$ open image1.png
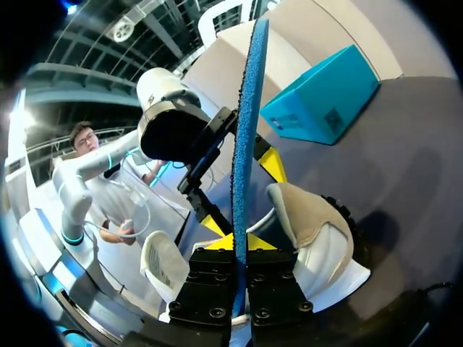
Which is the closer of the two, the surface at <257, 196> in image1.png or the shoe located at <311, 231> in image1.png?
The shoe located at <311, 231> in image1.png
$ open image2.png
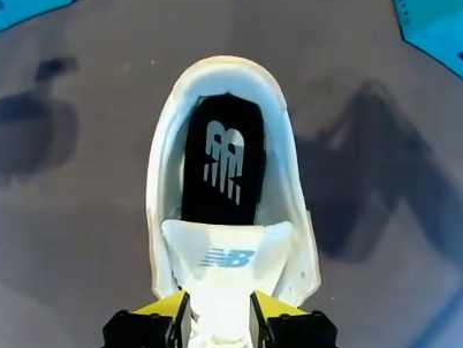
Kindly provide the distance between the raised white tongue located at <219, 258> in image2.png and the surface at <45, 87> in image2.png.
~9.9 inches
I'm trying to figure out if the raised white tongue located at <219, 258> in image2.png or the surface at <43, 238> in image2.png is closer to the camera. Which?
The raised white tongue located at <219, 258> in image2.png
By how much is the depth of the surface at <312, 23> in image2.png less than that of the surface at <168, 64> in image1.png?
149.9 inches
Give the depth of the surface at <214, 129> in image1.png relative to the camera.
~6.6 inches
